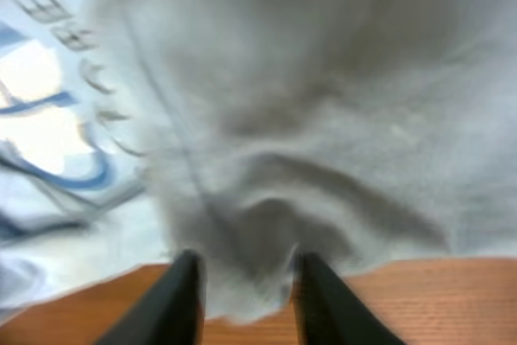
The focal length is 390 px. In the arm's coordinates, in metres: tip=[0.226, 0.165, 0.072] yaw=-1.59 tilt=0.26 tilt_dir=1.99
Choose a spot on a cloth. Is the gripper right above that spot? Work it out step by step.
Cloth: pixel (16, 219)
Going straight down, the gripper lands at: (289, 131)
Offset right in the picture ≈ -0.162 m
Offset up in the picture ≈ -0.088 m
Picture right, in the arm's axes = (cos(yaw), sin(yaw)) = (cos(-1.59), sin(-1.59)) = (-0.019, -1.000)
Picture up, in the arm's axes = (-sin(yaw), cos(yaw)) = (1.000, -0.019)
Move = offset right × picture right + offset up × picture up = -0.162 × (-0.019, -1.000) + (-0.088) × (1.000, -0.019) = (-0.085, 0.164) m
Goal = tip + move = (0.226, 0.165) + (-0.085, 0.164) = (0.141, 0.329) m
Length of the move = √((-0.085)² + 0.164²) = 0.185 m
Lined up (within 0.02 m)? 0.185 ≥ 0.02, so no
